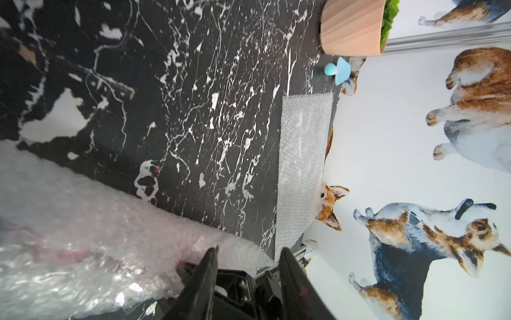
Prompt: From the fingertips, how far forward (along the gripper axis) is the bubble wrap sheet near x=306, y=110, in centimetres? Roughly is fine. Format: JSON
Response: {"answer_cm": 37}

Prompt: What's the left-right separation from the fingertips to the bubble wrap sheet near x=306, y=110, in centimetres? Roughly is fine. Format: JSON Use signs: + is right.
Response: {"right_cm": 14}

